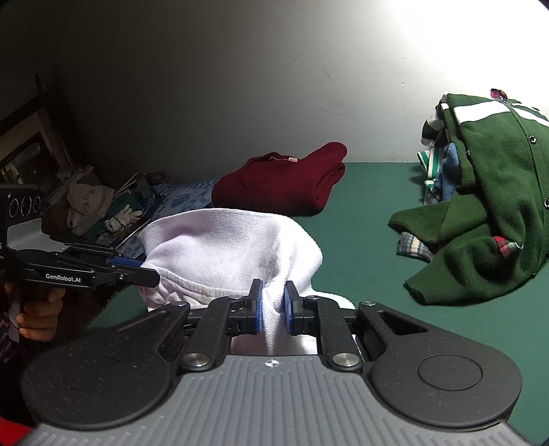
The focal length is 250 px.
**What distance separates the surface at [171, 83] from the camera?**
about 744 mm

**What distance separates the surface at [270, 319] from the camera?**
about 128 mm

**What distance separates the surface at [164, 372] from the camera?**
about 50 mm

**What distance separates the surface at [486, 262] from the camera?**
about 212 mm

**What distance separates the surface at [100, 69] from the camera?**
about 897 mm

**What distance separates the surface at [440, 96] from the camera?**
about 386 mm

